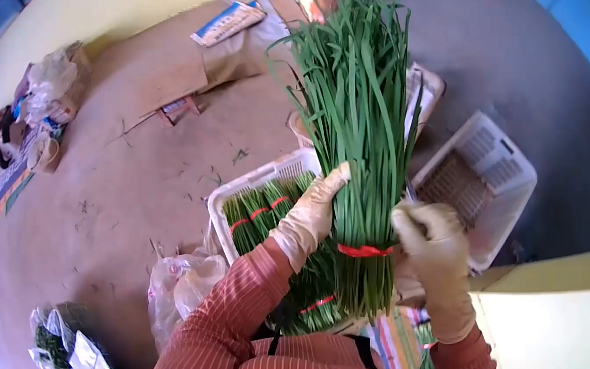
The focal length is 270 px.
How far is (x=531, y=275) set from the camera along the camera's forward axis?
858mm

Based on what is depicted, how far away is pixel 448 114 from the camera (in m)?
1.56

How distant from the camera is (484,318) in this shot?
807 millimetres

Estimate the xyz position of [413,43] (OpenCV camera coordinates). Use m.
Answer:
(0.955, -1.279, 1.953)

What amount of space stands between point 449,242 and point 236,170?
128.0cm

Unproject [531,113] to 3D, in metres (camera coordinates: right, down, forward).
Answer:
(1.697, -0.617, 1.367)

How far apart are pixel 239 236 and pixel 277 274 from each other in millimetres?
722

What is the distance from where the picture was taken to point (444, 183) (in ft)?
4.29

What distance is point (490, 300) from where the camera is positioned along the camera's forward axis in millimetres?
806

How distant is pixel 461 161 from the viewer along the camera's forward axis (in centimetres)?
132.3

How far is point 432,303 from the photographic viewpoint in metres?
0.25

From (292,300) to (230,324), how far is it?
604 mm

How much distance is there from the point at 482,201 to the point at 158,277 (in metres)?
1.77

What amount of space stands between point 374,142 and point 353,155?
3.0 cm

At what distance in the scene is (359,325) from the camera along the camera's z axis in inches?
31.39

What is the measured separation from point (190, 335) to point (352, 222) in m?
0.25

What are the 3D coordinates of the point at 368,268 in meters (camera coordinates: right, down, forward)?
(0.098, 0.112, 0.339)

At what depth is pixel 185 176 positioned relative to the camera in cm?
145.9
